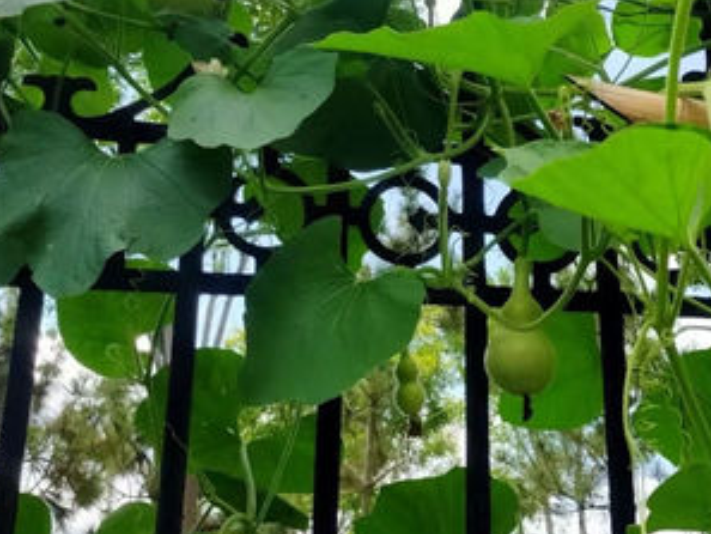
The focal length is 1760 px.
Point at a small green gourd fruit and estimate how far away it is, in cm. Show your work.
Pixel: (520, 343)
Edge pixels: (518, 262), (525, 420)
Span in pixels = √((525 - 518)² + (420 - 262)²) = 158 px
Real span ≈ 10.7 cm
Depth = focal length × real span / span in pixels = 1760 × 10.7 / 158 = 119.2 cm
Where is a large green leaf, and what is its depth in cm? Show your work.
Pixel: (494, 44)
Edge pixels: (321, 46), (606, 41)
Span in pixels = √((606 - 321)² + (46 - 41)²) = 285 px
Real span ≈ 17.7 cm
Depth = focal length × real span / span in pixels = 1760 × 17.7 / 285 = 109.3 cm
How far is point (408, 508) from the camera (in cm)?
138.2
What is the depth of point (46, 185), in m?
1.18
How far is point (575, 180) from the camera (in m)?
0.91
